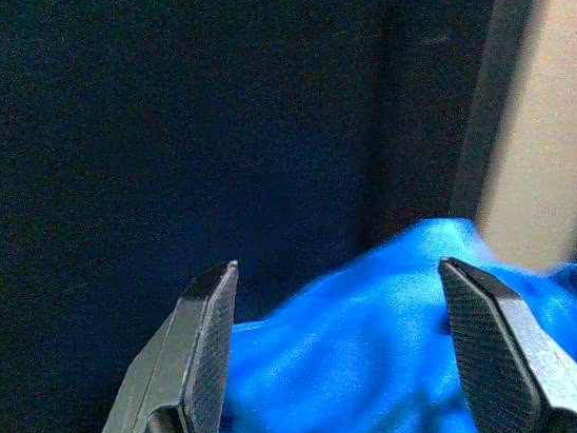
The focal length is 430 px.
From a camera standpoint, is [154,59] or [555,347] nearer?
[555,347]

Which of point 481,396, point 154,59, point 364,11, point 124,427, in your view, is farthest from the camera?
point 364,11

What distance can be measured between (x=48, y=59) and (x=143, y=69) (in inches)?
1.76

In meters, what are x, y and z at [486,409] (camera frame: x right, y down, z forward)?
(0.041, 0.039, 0.084)

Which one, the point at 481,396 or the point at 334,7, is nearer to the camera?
the point at 481,396

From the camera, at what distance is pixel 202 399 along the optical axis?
7.7 centimetres

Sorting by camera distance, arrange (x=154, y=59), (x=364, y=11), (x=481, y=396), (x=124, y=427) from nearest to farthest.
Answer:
(x=124, y=427)
(x=481, y=396)
(x=154, y=59)
(x=364, y=11)

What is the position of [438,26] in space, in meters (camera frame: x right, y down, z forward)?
(0.110, -0.139, 0.306)

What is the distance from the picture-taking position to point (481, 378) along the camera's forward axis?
0.088 metres

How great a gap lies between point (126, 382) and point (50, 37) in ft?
0.640

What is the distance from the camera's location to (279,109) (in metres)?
0.273

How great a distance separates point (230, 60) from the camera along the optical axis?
24.6 centimetres

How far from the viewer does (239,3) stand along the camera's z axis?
0.235 metres

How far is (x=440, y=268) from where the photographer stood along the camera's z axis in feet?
0.371

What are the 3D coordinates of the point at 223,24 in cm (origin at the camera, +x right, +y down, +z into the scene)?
(-3.6, -10.7, 23.6)

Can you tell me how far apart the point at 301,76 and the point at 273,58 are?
2.3 cm

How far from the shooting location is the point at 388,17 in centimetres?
28.3

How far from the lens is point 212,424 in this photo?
0.268 ft

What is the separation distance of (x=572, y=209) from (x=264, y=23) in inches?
35.70

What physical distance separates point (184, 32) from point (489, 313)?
0.211 m

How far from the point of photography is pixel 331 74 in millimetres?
280

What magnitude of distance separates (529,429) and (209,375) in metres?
0.058
